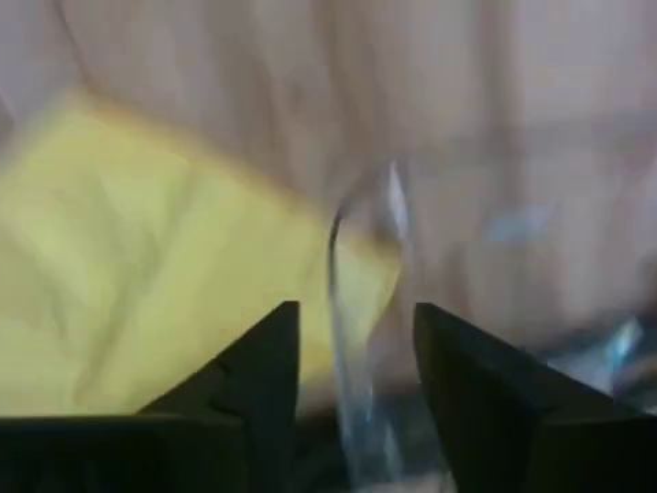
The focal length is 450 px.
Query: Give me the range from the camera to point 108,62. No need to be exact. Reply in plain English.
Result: Seen from the camera, point 108,62 lies at a depth of 23 centimeters.
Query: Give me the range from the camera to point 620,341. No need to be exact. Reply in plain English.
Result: Seen from the camera, point 620,341 lies at a depth of 32 centimeters.
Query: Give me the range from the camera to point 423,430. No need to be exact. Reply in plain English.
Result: Seen from the camera, point 423,430 lies at a depth of 33 centimeters.
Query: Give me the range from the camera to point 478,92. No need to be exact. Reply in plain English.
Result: Seen from the camera, point 478,92 lies at a depth of 26 centimeters.
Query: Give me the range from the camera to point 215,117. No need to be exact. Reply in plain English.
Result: Seen from the camera, point 215,117 lies at a depth of 24 centimeters.
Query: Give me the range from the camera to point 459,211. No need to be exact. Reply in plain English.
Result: Seen from the camera, point 459,211 lies at a depth of 28 centimeters.
